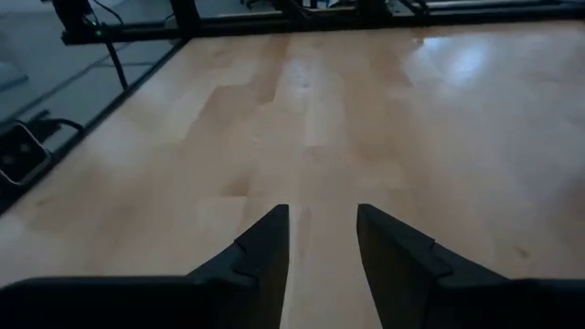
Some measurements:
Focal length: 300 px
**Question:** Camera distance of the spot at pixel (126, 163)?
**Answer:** Around 28.8cm.

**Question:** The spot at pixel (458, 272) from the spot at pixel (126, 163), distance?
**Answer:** roughly 30.3cm

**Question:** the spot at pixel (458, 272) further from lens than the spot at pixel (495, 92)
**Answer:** No.

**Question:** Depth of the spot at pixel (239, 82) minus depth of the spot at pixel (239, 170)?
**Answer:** It's 14.4cm deeper.

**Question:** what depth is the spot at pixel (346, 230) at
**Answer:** That's 20.9cm.

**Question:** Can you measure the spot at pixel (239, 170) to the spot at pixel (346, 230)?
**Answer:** Somewhere around 11.3cm.

